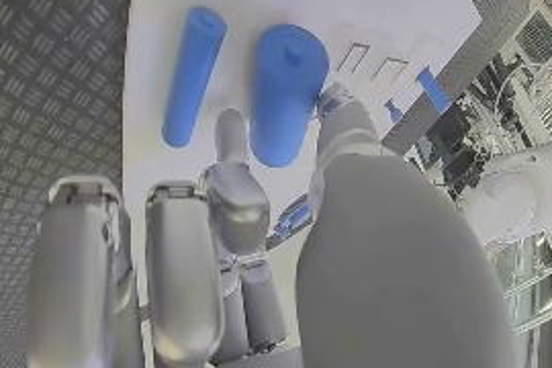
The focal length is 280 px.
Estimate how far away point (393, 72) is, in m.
0.195
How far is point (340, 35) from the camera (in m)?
0.155
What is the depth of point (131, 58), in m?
0.089
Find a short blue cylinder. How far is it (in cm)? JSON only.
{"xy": [203, 29], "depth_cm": 8.5}
